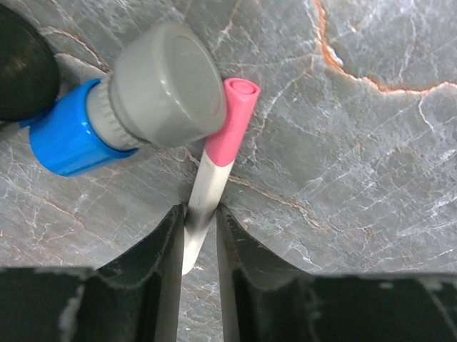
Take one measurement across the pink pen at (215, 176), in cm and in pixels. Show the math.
True span: about 1.2 cm
Edges: (198, 170), (226, 181)
Span in the image = sqrt((226 - 198)^2 + (181 - 170)^2) = 30 px
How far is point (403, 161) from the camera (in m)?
0.11
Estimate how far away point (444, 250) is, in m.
0.14
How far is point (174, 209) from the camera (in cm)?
13.0
